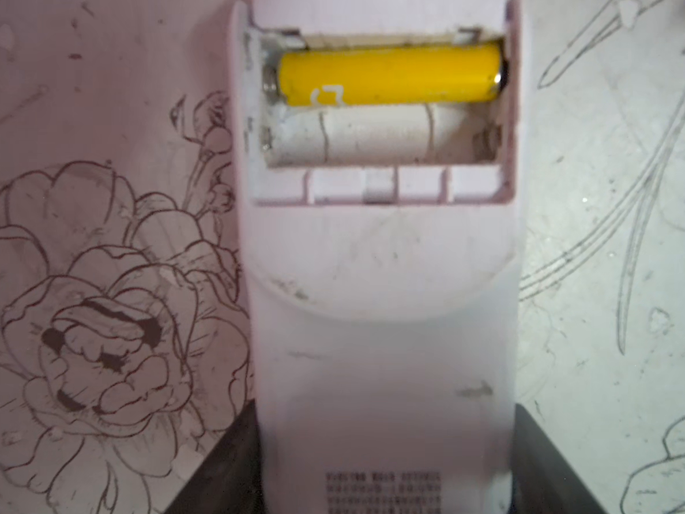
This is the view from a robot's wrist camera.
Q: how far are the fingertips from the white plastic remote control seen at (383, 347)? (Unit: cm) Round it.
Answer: 3
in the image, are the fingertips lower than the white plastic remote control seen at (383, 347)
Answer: yes
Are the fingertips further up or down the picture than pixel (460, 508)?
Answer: up
